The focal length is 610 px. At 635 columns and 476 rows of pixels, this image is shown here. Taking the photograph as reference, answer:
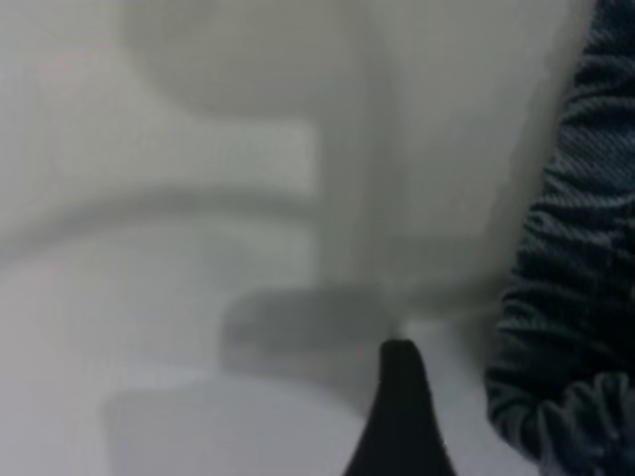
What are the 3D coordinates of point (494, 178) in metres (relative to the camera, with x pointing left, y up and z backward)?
(-0.032, 0.012, -0.114)

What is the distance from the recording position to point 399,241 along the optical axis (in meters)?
0.114

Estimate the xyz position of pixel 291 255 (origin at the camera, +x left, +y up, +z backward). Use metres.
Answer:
(0.006, -0.002, -0.112)

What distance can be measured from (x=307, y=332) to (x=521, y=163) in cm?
5.1

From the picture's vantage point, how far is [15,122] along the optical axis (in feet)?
0.338

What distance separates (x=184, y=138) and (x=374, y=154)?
0.111 feet

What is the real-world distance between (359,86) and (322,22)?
0.041 feet

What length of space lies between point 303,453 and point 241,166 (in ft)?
0.189

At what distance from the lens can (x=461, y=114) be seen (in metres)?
0.110

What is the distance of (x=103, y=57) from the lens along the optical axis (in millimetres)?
102

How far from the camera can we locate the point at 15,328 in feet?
0.362

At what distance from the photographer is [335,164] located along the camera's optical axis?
4.32 inches

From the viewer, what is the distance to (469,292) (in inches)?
4.64

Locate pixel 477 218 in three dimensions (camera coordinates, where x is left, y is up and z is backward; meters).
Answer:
(-0.029, 0.005, -0.115)

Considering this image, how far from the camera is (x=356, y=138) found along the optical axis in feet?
0.358

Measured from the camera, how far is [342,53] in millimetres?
106

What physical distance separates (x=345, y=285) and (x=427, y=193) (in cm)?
2.3
